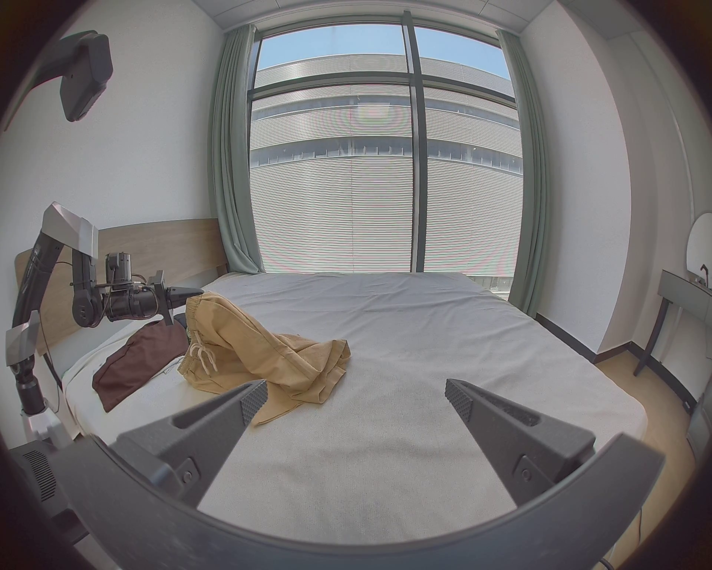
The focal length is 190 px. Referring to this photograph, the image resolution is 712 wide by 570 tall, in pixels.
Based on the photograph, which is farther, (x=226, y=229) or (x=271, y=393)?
(x=226, y=229)

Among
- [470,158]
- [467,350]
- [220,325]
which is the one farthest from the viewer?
[470,158]

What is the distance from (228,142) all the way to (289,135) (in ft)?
1.635

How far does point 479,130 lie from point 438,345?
1.741m

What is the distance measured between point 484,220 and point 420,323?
1225 mm

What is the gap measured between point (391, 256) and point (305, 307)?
3.168 ft

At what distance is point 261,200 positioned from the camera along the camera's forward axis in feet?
4.629

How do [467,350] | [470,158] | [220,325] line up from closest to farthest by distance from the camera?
[220,325], [467,350], [470,158]

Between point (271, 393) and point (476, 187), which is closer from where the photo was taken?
point (271, 393)

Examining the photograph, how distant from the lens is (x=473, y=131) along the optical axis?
3.756 ft

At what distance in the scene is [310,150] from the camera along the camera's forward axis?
131.9 centimetres

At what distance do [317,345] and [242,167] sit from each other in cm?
149.0

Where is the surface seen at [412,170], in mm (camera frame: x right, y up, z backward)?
(461, 926, -1380)

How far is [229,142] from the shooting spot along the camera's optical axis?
112.2cm

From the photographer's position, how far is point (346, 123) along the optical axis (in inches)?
49.52

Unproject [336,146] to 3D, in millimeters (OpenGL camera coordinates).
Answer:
(-147, 1097, -1316)

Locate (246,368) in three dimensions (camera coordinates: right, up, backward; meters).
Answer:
(-0.289, -0.220, -0.441)

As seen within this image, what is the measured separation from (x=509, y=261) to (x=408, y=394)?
167.0cm

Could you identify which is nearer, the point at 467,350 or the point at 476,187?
the point at 467,350

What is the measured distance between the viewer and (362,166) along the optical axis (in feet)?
4.487

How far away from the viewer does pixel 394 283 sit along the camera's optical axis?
3.919 ft

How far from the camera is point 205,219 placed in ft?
3.946

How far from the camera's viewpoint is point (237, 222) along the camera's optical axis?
132.5 centimetres
